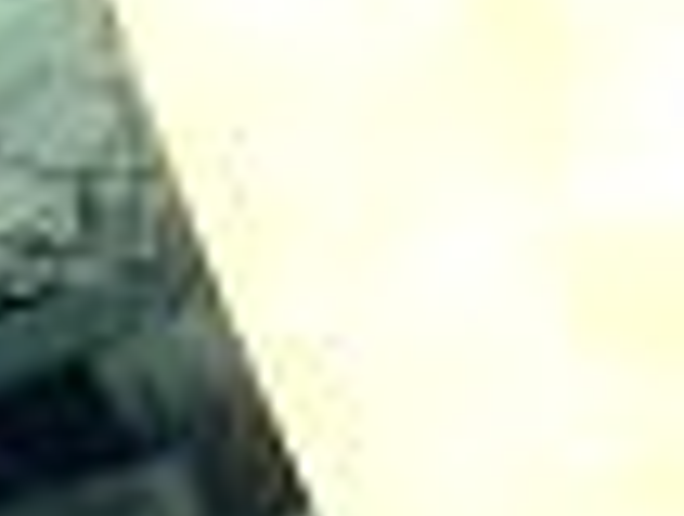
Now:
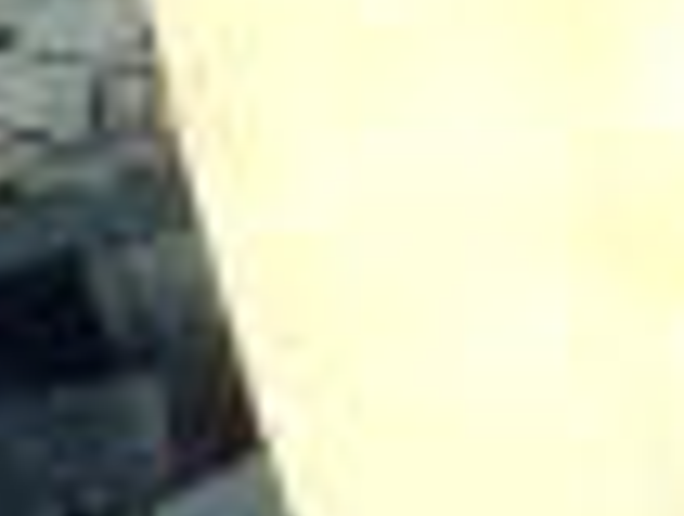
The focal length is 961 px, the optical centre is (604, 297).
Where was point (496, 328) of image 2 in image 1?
[526, 397]
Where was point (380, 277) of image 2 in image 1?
[414, 361]
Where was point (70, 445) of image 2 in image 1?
out of view
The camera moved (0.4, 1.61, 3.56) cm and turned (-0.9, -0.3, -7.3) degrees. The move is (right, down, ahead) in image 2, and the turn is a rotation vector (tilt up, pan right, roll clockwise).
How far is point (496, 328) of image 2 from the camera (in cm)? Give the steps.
Match in image 1: (526, 397)
Lens distortion: small
Corrected for the turn = (526, 397) rotated by (0.9, 0.3, 7.3) degrees = (520, 371)
Disparity in y = 371 - 328 = 43 px
Pixels from centre = 371 - 297 = 74 px
Depth = (focal length * move down - pixels from centre * move ahead) / disparity = (961 * 1.61 - 74 * 3.56) / 43 = (1547.21 - 263.44) / 43 = 1283.77 / 43 = 29.9 cm
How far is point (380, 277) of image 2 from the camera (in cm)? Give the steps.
Match in image 1: (414, 361)
Lens distortion: small
Corrected for the turn = (414, 361) rotated by (0.9, 0.3, 7.3) degrees = (414, 322)
Disparity in y = 322 - 277 = 45 px
Pixels from centre = 322 - 297 = 25 px
Depth = (focal length * move down - pixels from centre * move ahead) / disparity = (961 * 1.61 - 25 * 3.56) / 45 = (1547.21 - 89) / 45 = 1458.21 / 45 = 32.4 cm
